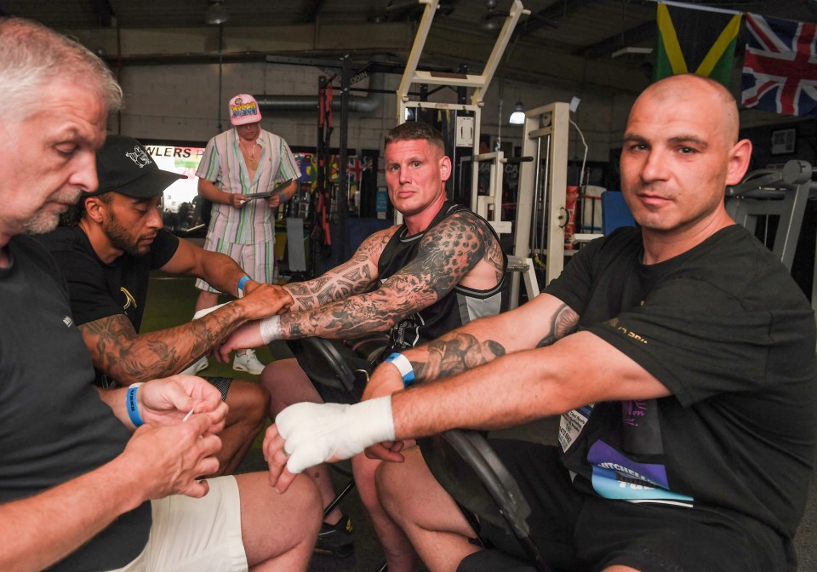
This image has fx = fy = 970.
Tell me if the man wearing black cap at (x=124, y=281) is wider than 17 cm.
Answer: Yep
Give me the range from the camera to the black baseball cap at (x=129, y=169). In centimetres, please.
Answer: 259
